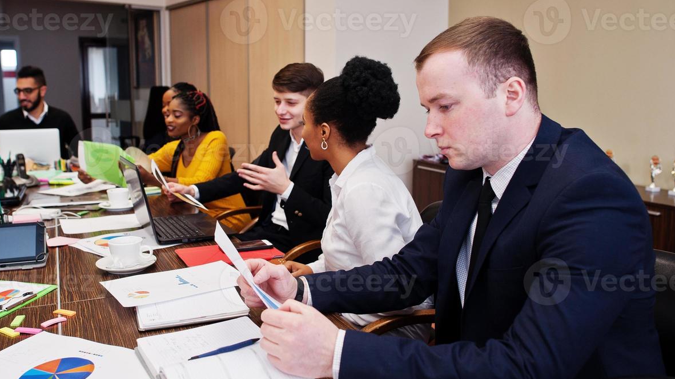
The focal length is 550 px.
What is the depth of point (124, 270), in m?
1.707
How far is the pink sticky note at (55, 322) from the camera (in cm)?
131.5
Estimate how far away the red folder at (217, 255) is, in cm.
185.4
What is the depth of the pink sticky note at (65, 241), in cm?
206.1
